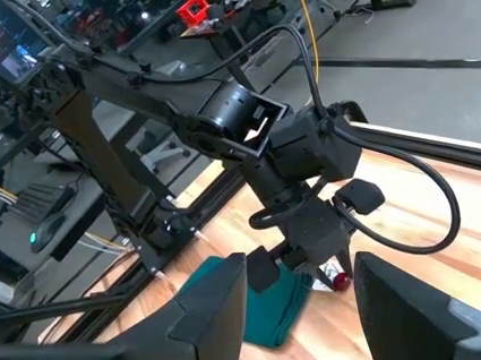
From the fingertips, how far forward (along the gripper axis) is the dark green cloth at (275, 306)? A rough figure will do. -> 13 in
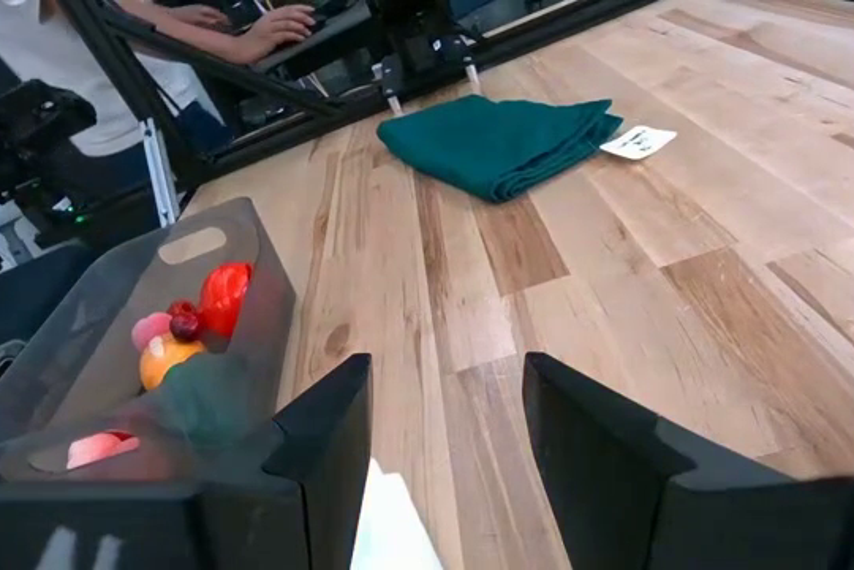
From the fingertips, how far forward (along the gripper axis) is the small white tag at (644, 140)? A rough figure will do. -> 12 in
